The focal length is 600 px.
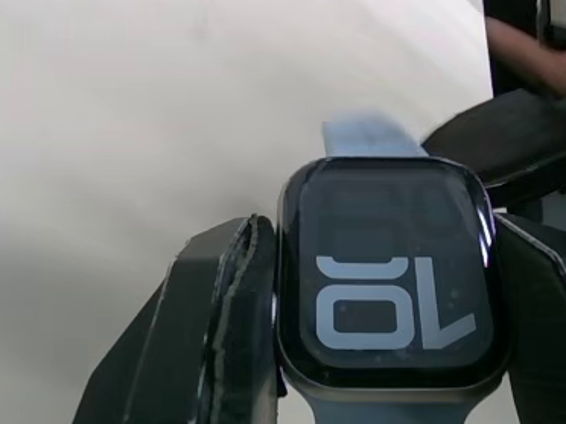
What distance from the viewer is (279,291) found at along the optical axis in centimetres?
8.9

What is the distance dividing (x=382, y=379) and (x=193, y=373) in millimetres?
30

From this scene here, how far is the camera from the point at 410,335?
8.4cm

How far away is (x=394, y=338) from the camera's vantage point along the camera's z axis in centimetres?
8.4

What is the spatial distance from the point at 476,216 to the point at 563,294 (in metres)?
0.03

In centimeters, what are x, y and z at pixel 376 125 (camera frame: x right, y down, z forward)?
(1.9, -1.8, 12.1)

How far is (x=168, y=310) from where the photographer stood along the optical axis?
0.07 m

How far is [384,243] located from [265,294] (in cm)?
2.1

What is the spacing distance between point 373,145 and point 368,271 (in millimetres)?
39

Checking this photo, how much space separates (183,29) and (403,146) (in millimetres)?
169

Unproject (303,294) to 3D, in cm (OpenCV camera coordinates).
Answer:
(0.3, 1.2, 8.8)

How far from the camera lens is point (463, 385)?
0.08 m

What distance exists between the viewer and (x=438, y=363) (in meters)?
0.08

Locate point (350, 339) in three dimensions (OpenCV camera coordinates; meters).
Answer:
(0.010, 0.018, 0.084)

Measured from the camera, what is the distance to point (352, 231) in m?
0.09

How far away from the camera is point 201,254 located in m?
0.08

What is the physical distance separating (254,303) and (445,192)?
0.04 metres

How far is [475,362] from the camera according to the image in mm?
82
